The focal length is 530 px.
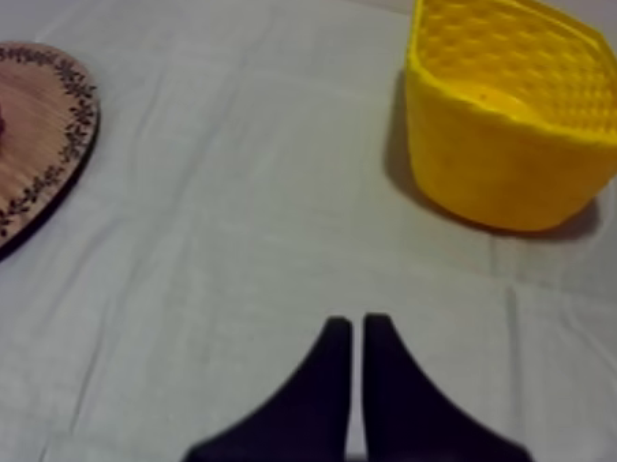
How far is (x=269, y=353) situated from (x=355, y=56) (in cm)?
32.7

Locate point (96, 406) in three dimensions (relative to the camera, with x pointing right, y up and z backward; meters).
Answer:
(-0.114, -0.091, -0.252)

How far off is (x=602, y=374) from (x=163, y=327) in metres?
0.27

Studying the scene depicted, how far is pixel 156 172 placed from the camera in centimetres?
36.8

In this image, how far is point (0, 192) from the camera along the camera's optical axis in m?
0.33

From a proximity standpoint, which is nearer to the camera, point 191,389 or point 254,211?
point 191,389

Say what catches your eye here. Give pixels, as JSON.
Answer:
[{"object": "basket", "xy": [520, 113]}]

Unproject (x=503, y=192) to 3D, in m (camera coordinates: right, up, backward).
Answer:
(0.127, 0.025, -0.332)

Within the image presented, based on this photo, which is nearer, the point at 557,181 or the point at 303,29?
the point at 557,181

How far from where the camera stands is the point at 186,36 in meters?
0.50

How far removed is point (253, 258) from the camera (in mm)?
329

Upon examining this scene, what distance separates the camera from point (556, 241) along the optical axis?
1.205 ft

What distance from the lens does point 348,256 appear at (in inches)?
13.25

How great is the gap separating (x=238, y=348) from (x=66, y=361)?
0.10 metres

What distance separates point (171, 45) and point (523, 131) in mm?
346

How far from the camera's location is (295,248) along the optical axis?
337 mm

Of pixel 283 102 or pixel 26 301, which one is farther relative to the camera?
pixel 283 102

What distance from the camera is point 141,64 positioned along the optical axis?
457 millimetres
